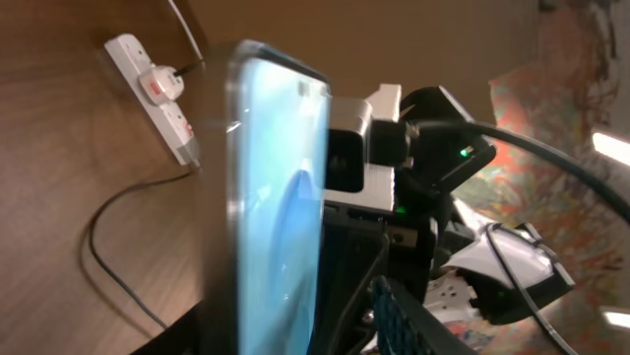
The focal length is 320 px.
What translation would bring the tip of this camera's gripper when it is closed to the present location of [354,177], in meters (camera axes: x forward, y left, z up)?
(0.061, -0.020, 0.034)

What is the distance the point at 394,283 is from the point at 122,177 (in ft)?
1.297

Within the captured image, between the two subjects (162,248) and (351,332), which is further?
(162,248)

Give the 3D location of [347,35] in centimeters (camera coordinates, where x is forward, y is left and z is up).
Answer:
(77.4, -7.9, 34.7)

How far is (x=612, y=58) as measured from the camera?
2.226 m

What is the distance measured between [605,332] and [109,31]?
462.3 cm

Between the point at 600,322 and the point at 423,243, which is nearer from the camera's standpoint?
the point at 423,243

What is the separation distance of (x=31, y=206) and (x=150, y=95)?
0.733 feet

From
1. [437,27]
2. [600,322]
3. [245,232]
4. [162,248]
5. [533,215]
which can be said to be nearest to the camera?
[245,232]

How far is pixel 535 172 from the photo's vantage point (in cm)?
254.3

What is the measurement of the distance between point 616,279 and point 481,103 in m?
3.364

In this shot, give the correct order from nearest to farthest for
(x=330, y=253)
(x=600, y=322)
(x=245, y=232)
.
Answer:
1. (x=245, y=232)
2. (x=330, y=253)
3. (x=600, y=322)

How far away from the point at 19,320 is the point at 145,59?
14.61 inches

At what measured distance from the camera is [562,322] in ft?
10.417

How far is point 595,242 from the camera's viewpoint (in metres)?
2.798

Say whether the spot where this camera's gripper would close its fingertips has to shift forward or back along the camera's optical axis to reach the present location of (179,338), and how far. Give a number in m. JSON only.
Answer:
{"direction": "back", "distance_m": 0.037}

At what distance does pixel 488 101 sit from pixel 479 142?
766 millimetres

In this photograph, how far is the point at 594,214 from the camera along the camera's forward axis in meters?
2.690

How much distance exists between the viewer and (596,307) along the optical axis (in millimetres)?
3088

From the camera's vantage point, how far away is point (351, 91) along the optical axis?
0.833 metres

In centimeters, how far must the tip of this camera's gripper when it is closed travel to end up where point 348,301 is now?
4.5

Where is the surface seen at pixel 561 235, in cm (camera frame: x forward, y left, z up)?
(277.7, -216.4, -49.7)

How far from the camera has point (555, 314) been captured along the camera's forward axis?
3135mm

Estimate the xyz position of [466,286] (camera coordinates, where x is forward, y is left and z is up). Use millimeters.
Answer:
(452, -214, -153)

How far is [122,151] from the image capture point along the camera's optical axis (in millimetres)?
400

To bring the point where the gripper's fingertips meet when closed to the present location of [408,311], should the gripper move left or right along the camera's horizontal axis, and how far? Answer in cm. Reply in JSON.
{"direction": "right", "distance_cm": 2.1}

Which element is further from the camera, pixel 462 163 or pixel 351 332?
pixel 462 163
